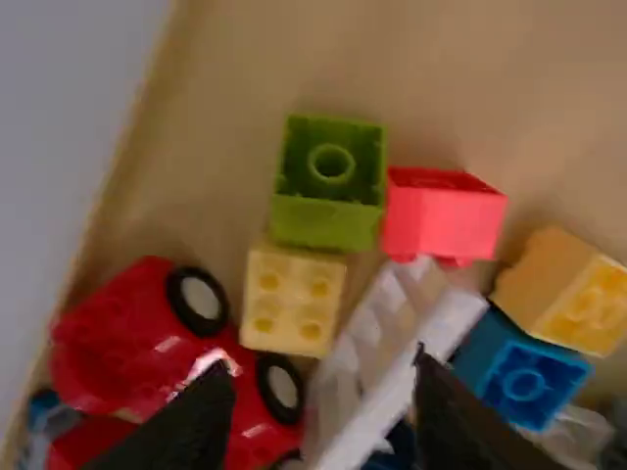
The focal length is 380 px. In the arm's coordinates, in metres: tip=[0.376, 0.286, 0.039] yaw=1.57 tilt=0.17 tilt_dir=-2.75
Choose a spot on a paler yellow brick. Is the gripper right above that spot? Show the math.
Paler yellow brick: at (294, 299)
Where the gripper would land: (330, 309)
Offset right in the picture ~ -0.012 m
Offset up in the picture ~ 0.003 m
Picture right, in the arm's axes = (cos(yaw), sin(yaw)) = (cos(1.57), sin(1.57)) = (0.001, 1.000)
Picture up, in the arm's axes = (-sin(yaw), cos(yaw)) = (-1.000, 0.001)
Move = offset right * picture right + offset up * picture up = -0.012 * (0.001, 1.000) + 0.003 * (-1.000, 0.001) = (-0.003, -0.012) m
New position = tip + move = (0.376, 0.286) + (-0.003, -0.012) = (0.373, 0.274) m
Length of the move = sqrt((-0.003)**2 + (-0.012)**2) = 0.012 m
Lined up (within 0.02 m)? 0.012 < 0.02, so yes
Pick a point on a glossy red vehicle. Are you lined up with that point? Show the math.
Glossy red vehicle: at (216, 352)
Where the gripper would land: (330, 309)
Offset right in the picture ~ -0.040 m
Offset up in the picture ~ -0.017 m
Picture right, in the arm's axes = (cos(yaw), sin(yaw)) = (cos(1.57), sin(1.57)) = (0.001, 1.000)
Picture up, in the arm's axes = (-sin(yaw), cos(yaw)) = (-1.000, 0.001)
Move = offset right * picture right + offset up * picture up = -0.040 * (0.001, 1.000) + (-0.017) * (-1.000, 0.001) = (0.017, -0.040) m
New position = tip + move = (0.376, 0.286) + (0.017, -0.040) = (0.393, 0.246) m
Length of the move = sqrt(0.017**2 + (-0.040)**2) = 0.043 m
Lined up (within 0.02 m)? 0.043 >= 0.02, so no
